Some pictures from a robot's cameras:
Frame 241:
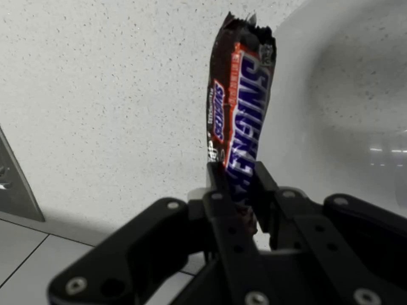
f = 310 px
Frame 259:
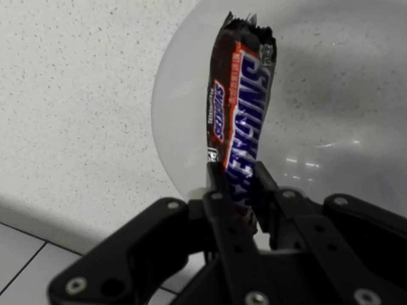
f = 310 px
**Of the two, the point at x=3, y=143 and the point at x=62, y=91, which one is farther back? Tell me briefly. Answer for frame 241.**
Probably the point at x=3, y=143.

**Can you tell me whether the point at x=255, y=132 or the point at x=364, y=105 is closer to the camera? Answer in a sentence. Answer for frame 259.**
That's the point at x=255, y=132.

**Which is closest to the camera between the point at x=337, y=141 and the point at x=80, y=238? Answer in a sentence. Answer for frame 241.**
The point at x=337, y=141 sits closer.

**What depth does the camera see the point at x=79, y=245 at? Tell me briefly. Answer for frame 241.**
Estimated at 24 inches.

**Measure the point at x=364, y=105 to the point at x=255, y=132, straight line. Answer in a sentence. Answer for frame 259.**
I'd say 6 inches.

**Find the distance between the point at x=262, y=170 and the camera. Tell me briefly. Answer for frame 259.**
About 6 inches.

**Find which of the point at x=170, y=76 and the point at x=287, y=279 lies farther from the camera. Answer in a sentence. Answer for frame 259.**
The point at x=170, y=76 is the more distant one.

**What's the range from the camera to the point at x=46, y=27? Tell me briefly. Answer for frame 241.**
Approximately 14 inches.

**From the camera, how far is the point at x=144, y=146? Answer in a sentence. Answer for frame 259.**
I'd estimate 13 inches.

